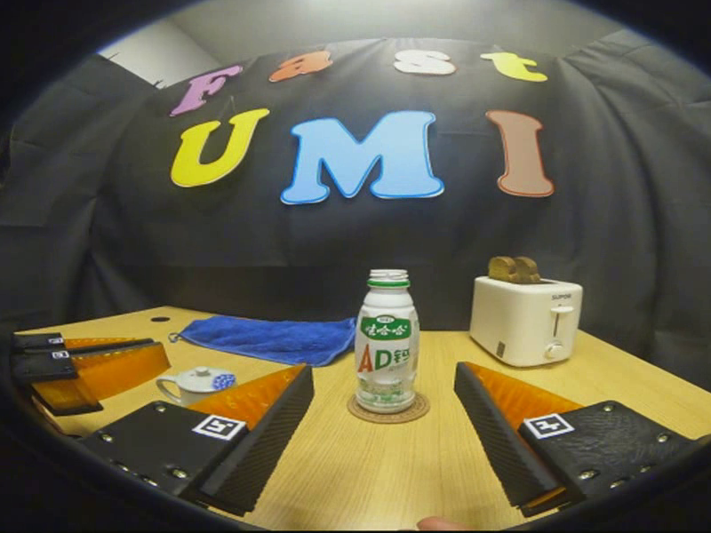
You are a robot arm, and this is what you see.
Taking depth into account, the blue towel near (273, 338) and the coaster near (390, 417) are twenty-six centimetres apart.
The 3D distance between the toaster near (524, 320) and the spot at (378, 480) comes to thirty-two centimetres.
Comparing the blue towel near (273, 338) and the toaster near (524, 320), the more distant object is the blue towel.
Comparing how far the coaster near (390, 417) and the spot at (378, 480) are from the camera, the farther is the coaster near (390, 417).
